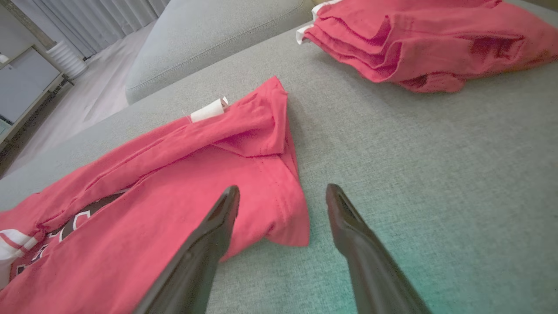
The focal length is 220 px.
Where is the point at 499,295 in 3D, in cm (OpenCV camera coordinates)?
(10.2, 5.6, 9.2)

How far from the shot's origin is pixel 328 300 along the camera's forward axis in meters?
0.112

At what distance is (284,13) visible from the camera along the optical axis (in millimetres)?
486

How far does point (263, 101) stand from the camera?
0.162m

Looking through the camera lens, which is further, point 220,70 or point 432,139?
point 220,70

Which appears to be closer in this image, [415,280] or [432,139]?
[415,280]

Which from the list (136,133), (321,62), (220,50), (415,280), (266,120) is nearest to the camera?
(415,280)

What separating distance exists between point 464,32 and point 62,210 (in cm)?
33.6

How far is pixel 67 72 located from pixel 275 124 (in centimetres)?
366.6

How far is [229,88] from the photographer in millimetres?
251

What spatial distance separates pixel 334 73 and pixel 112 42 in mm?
4242

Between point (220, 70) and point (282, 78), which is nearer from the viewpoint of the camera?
point (282, 78)

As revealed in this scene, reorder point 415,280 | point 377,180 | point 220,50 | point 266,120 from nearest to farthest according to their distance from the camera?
1. point 415,280
2. point 377,180
3. point 266,120
4. point 220,50

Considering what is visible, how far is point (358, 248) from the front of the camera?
7.0 centimetres

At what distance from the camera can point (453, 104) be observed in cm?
14.8

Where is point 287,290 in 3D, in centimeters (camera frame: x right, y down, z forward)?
(0.5, 6.6, 12.0)

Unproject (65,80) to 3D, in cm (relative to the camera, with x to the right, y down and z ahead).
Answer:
(-250.9, -110.3, 239.7)

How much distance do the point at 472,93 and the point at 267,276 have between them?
18.9 cm

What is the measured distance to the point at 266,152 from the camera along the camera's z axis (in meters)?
0.157

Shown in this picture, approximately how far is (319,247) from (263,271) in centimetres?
3.6

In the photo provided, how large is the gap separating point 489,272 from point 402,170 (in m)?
0.066

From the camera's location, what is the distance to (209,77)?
0.983 feet

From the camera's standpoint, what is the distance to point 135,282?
0.454 feet
